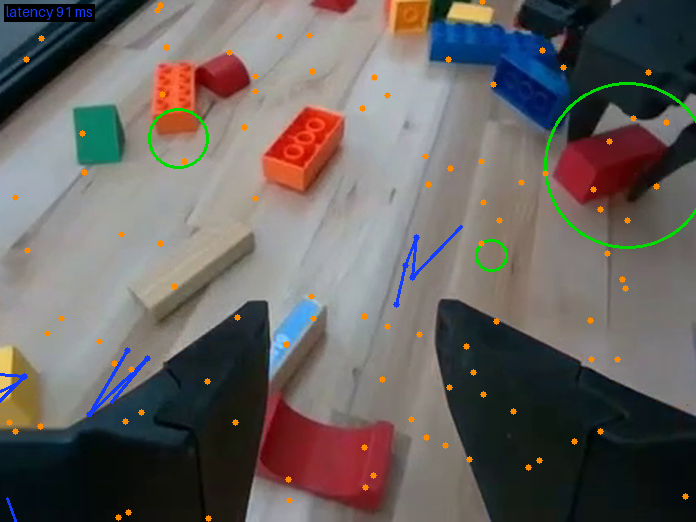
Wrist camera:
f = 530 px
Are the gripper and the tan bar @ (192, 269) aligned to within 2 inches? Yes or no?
no
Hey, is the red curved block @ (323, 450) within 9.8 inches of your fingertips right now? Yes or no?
yes
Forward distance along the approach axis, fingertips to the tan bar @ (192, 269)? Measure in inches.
6.9 inches
